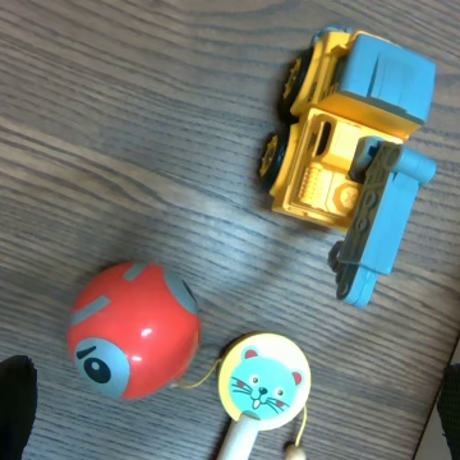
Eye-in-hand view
Q: Is the round red toy inside 5 cm of the manipulator's finger tips?
[A] No
[B] Yes
A: [A] No
